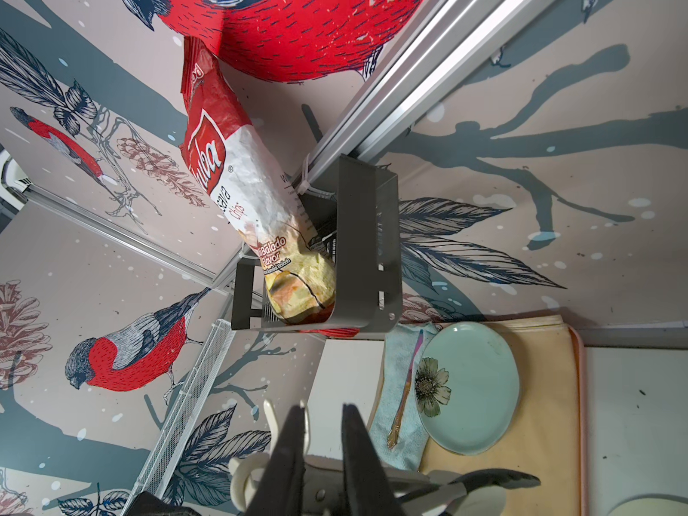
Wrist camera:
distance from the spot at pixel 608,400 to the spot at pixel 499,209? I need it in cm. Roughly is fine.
25cm
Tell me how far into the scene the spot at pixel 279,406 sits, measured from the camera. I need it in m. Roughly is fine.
0.95m
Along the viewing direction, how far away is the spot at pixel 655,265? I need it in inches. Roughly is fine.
14in
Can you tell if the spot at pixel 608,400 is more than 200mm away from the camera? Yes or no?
yes
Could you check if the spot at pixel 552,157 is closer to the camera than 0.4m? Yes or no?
yes
